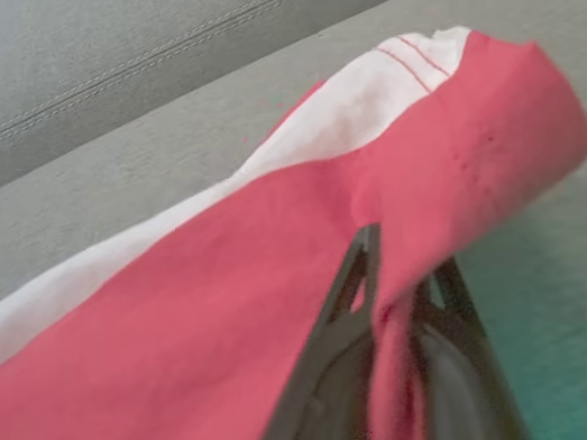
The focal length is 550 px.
- the surface at (357,46) depth: 242 mm
- closer to camera (the surface at (558,277) vs the surface at (404,3)): The surface at (558,277)
- depth reading for the surface at (85,238): 227 mm
- the surface at (579,222) distance from lens: 140 mm
